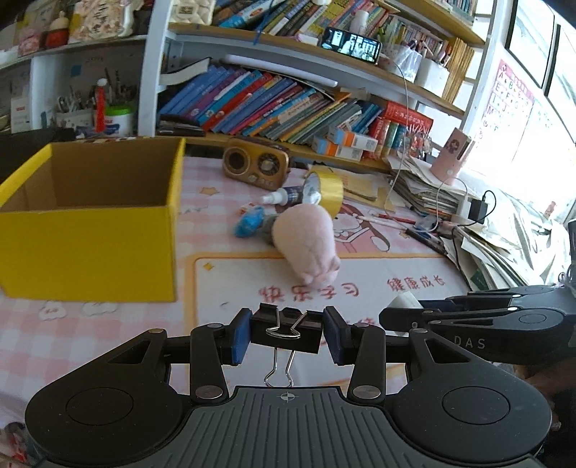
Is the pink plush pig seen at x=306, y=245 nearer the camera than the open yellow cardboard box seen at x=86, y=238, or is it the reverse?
the open yellow cardboard box
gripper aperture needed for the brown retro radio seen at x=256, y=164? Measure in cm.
9.1 cm
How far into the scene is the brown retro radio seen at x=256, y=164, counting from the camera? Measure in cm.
51.7 cm
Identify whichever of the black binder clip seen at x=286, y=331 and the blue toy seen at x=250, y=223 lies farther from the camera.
the blue toy
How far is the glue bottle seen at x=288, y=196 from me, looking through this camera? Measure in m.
0.491 m
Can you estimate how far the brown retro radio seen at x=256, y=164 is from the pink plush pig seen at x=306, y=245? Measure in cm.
27.4 cm
